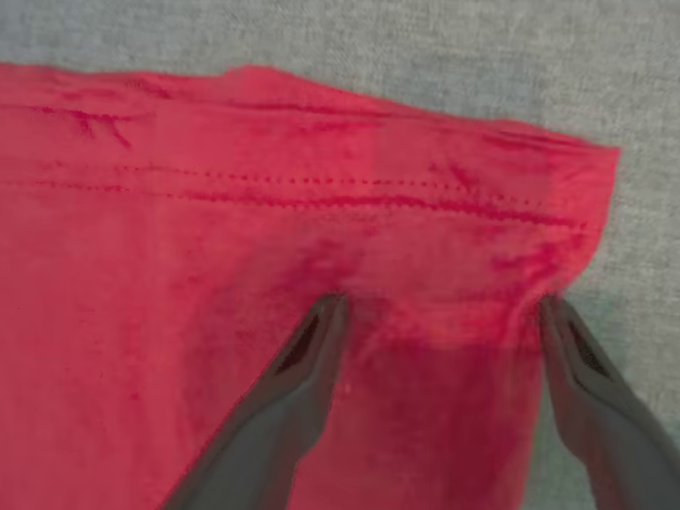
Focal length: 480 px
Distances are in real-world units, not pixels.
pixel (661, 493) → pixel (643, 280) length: 0.057 m
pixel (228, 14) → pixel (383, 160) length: 0.053 m
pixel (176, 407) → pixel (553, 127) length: 0.112 m
